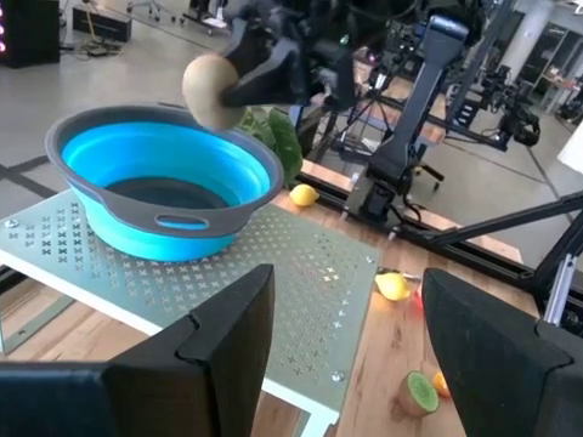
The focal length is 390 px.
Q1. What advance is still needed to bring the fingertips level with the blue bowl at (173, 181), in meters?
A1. About 0.322 meters.

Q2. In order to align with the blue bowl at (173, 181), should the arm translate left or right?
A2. Left, as far as I can tell.

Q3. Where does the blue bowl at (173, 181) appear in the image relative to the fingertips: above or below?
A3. The blue bowl at (173, 181) appears above the fingertips in the image.

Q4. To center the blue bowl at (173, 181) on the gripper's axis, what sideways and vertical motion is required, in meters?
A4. It's 0.164 meters to the left and 0.050 meters down.

